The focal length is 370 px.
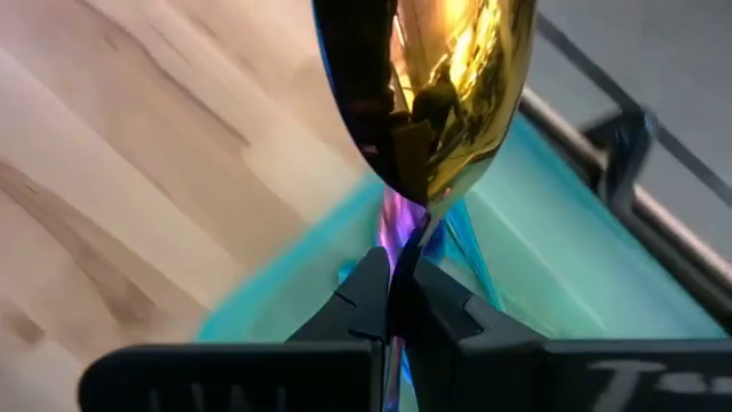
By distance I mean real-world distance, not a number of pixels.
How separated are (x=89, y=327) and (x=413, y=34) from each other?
223mm

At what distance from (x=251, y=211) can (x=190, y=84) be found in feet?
0.297

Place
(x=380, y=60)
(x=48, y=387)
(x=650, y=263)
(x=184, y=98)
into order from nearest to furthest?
(x=380, y=60)
(x=48, y=387)
(x=184, y=98)
(x=650, y=263)

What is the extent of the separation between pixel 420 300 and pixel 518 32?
0.178ft

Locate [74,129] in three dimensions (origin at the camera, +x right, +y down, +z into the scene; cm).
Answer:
(-16.9, -4.5, 21.5)

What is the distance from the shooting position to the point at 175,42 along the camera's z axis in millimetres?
237

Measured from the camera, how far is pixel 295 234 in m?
0.224

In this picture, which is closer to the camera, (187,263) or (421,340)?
(421,340)

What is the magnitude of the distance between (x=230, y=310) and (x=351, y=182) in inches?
4.07

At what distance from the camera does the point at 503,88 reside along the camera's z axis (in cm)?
6.7

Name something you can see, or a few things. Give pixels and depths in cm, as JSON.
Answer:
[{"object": "iridescent spoon", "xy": [429, 97], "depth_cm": 6.4}]

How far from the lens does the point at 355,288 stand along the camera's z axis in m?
0.078

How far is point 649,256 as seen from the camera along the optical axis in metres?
0.253

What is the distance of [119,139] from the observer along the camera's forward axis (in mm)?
218

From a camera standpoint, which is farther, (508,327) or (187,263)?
(187,263)

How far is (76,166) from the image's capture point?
0.211 m

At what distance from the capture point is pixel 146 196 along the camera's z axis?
214mm

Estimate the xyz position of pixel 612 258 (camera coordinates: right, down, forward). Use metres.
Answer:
(0.169, 0.035, 0.253)
